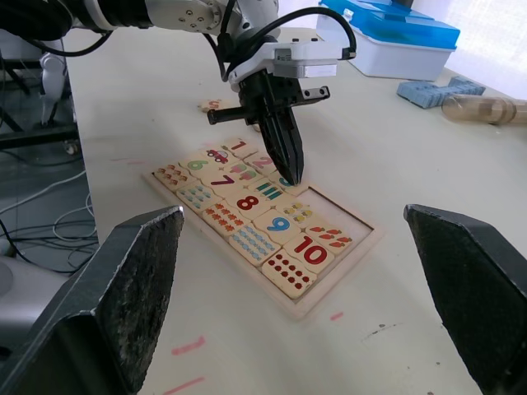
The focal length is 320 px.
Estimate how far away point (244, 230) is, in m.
0.266
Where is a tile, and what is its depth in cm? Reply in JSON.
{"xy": [315, 257], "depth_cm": 25.5}
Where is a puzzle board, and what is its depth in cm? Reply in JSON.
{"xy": [291, 238], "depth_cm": 26.6}
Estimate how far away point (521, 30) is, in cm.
69.2
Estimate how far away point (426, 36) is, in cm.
57.3
